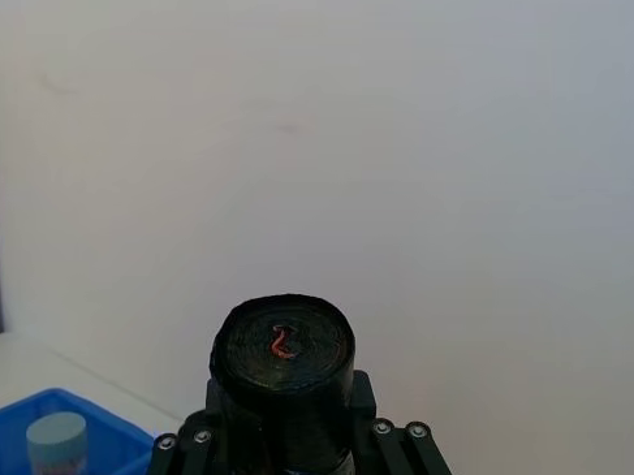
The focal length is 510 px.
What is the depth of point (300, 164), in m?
0.455
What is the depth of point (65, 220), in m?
0.699
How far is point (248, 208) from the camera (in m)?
0.498
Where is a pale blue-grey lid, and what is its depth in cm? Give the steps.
Position in the image: (57, 437)
Edges: (27, 443), (84, 432)
Span in pixels = √((84 − 27)² + (443 − 432)²) = 58 px
Actual span ≈ 4.7 cm
Depth = focal length × actual span ÷ span in pixels = 510 × 4.7 ÷ 58 = 41.3 cm
